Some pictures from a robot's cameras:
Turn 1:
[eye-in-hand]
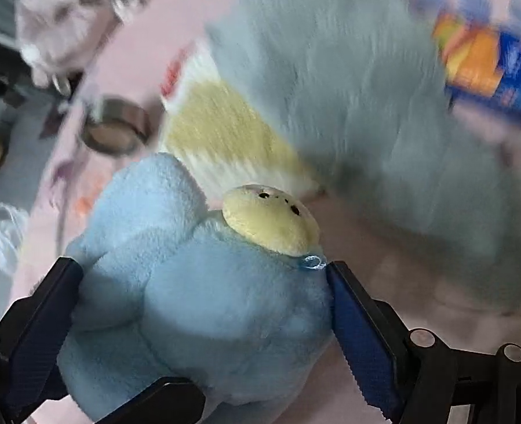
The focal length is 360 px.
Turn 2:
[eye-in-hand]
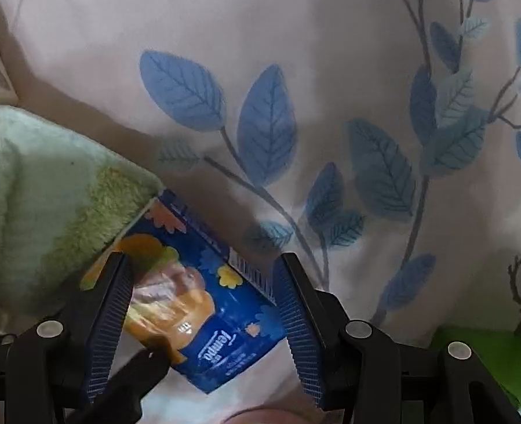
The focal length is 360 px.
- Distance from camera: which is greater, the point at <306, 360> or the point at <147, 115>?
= point at <147, 115>
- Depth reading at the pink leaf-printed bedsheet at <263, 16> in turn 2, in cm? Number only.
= 13.2
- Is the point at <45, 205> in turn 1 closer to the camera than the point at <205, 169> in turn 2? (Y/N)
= N
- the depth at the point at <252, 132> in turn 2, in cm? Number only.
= 13.9
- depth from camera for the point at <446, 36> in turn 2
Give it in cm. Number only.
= 13.1
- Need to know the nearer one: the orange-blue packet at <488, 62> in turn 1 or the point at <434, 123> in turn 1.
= orange-blue packet at <488, 62> in turn 1
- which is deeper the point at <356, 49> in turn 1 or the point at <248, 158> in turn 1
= point at <248, 158> in turn 1
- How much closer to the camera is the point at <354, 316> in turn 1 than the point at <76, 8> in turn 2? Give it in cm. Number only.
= 3.1
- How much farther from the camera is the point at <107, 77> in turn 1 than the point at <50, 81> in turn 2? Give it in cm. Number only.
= 28.4
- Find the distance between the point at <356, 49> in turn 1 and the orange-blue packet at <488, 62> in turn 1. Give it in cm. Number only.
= 7.6
